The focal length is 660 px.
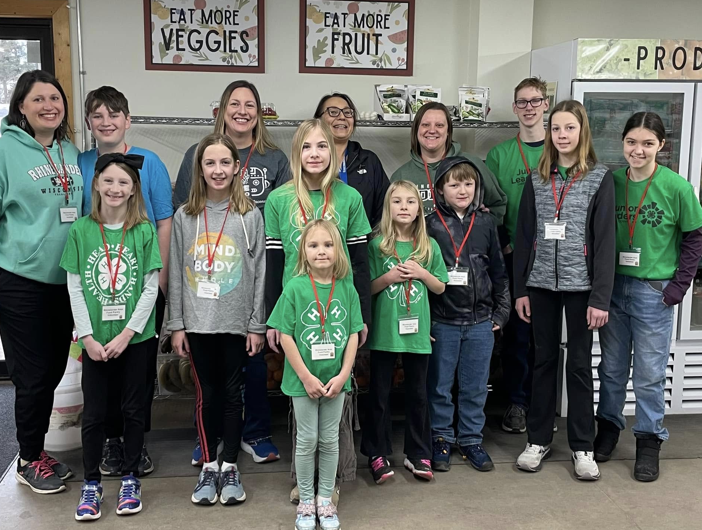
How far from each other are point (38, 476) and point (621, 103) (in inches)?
131

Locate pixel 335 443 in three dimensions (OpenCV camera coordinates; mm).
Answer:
(-59, 662, 2436)

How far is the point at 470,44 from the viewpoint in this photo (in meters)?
4.09

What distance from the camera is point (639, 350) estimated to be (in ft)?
9.39

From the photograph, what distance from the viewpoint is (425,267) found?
2.72 m

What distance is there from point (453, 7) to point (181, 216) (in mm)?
2414

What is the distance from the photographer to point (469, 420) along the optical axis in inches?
116

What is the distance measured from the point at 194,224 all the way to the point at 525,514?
5.55 ft

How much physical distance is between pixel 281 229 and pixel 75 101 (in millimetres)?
1997

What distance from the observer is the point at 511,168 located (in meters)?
3.33

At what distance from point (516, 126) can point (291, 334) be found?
210cm

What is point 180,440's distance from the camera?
321cm

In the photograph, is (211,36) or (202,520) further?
(211,36)

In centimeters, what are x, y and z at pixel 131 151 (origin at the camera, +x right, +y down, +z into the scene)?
(-92, -48, 275)

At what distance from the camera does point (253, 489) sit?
106 inches

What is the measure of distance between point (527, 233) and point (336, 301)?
1021 millimetres

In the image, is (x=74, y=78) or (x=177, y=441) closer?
(x=177, y=441)

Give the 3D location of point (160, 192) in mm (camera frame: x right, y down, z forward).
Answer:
(-792, -304, 2737)

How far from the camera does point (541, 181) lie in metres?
2.88

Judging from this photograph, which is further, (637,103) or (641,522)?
(637,103)

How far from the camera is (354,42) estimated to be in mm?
3980

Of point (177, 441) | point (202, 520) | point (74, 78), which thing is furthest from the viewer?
point (74, 78)

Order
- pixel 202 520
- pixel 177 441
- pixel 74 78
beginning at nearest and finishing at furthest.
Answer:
1. pixel 202 520
2. pixel 177 441
3. pixel 74 78
